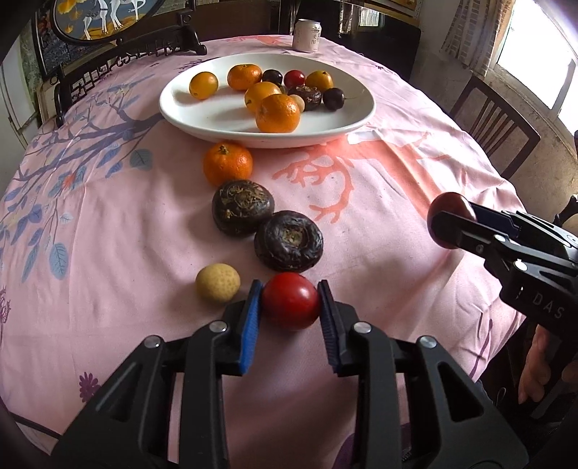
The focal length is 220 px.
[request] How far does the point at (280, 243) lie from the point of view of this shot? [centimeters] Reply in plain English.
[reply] Close to 12.4 cm.
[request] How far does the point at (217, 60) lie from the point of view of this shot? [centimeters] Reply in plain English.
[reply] Close to 25.3 cm.
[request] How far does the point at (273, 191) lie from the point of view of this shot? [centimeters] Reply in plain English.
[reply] Close to 17.2 cm.
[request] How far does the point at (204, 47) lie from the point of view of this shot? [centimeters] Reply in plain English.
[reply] Close to 36.8 cm.
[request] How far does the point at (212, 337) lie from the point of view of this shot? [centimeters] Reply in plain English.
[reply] Close to 6.7 cm.
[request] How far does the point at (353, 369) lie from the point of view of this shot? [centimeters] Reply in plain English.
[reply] Close to 6.1 cm.
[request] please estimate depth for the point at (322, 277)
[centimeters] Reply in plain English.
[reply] 13.9 cm, roughly.
